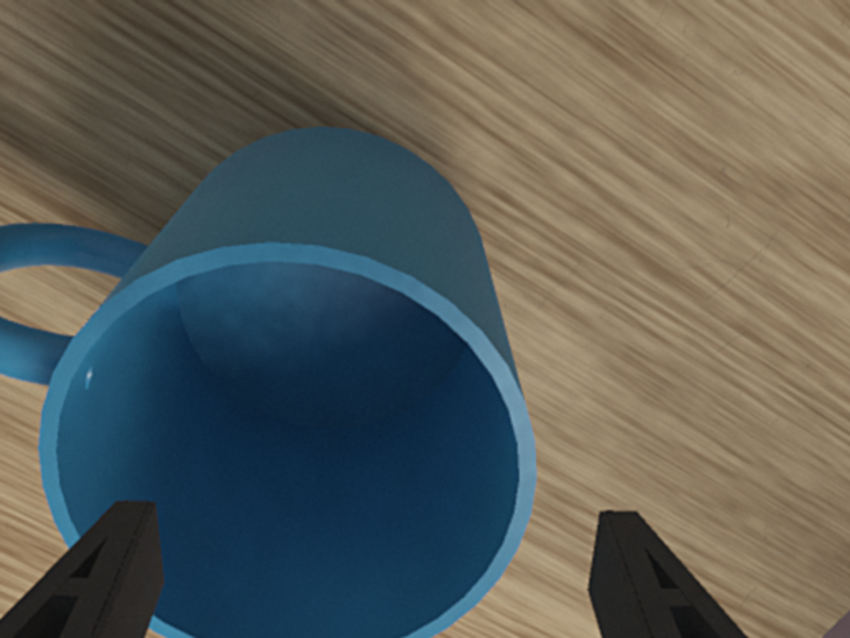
In the left-right direction, how far is the mug from the fingers? Reply in plain English. 3.1 cm to the left to line up with the mug.
How far is the mug beyond where the jaws currently end, along the gripper axis? Reply in plain English. 13.5 cm.
Determine the left-right offset of the spot at (x=735, y=377) from the fingertips. Reply in plain English. 9.8 cm to the right.
Need to align with the spot at (x=444, y=138): what's my horizontal and vertical correction? Reply in plain English. 1.5 cm to the right and 2.2 cm up.
What forward distance along the gripper's pointing direction separates the fingertips from the spot at (x=735, y=377)? Reply in plain English. Approximately 13.8 cm.
Quick one: fingertip distance to the spot at (x=293, y=410)? Reply in plain English. Something like 14.7 cm.
Would a 20 cm advance of the TCP along its approach vector fall short of the spot at (x=444, y=138)? no
